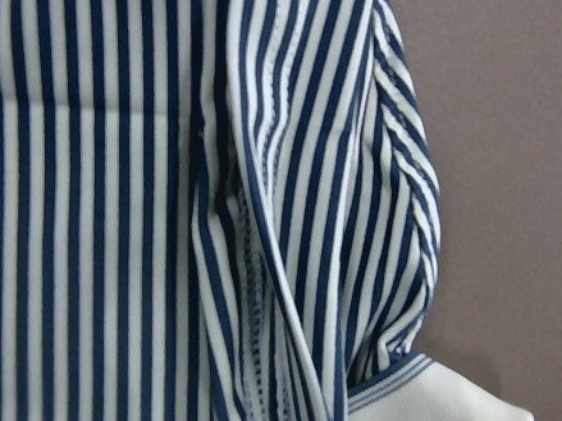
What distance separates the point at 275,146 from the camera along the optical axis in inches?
6.01

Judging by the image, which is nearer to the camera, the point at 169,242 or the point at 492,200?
the point at 169,242

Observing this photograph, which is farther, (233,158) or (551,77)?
(551,77)

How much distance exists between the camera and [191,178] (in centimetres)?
15.6

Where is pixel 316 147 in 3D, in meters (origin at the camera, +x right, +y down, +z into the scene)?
(0.010, -0.017, 0.157)

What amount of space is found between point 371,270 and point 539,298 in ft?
0.21

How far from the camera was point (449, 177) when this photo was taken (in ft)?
0.60

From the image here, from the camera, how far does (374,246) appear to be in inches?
6.53

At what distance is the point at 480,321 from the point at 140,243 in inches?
4.23

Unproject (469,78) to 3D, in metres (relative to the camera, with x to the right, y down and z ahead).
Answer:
(0.058, -0.041, 0.182)

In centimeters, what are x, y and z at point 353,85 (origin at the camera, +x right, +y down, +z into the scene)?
(2.0, -3.4, 15.9)

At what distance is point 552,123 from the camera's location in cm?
19.0

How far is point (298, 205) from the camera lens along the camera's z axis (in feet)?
0.52

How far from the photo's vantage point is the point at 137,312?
0.15 m

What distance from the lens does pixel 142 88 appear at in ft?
0.49

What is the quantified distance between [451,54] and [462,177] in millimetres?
38

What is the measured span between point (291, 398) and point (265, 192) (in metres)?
0.05

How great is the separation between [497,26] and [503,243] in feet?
0.23

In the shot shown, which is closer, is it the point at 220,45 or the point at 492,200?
the point at 220,45

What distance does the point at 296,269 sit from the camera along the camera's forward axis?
157 mm

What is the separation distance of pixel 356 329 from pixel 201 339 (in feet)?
0.14
